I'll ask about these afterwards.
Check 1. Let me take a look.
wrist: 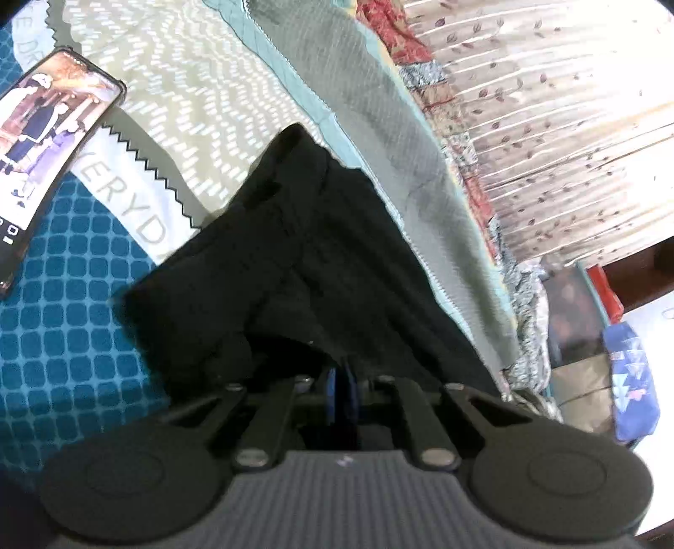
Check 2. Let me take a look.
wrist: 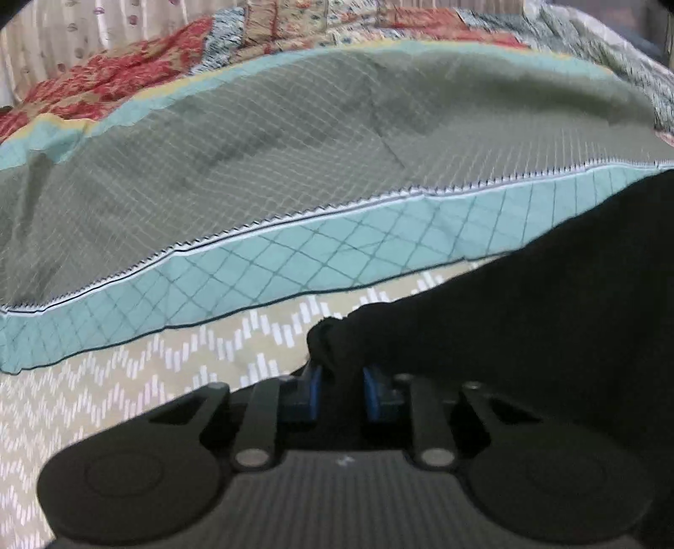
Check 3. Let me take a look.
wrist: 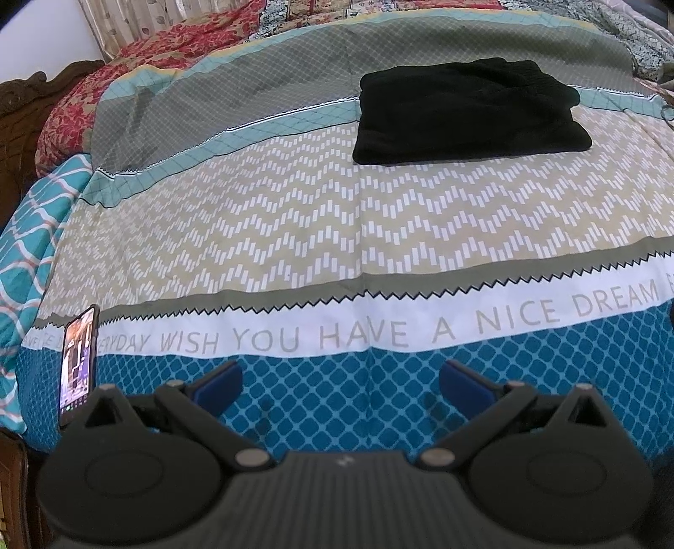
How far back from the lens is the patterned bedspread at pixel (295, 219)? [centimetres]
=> 28.4
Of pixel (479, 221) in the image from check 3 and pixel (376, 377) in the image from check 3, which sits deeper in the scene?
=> pixel (479, 221) in the image from check 3
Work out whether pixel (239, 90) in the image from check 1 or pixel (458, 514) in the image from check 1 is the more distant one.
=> pixel (239, 90) in the image from check 1
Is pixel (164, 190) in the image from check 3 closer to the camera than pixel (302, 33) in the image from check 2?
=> yep
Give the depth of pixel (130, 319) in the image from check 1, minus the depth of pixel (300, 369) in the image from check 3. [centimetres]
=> -8.6
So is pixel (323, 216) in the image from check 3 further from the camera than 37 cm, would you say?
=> nope
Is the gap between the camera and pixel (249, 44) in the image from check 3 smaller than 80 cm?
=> yep
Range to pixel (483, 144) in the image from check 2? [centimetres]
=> 30.3
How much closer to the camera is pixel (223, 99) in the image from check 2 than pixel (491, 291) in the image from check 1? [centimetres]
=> 45.8
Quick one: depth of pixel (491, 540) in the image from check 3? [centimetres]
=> 3.4
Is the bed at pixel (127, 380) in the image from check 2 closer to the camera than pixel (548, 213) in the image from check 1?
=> yep
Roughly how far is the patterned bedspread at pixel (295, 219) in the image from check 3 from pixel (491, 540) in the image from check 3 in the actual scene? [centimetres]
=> 28.0
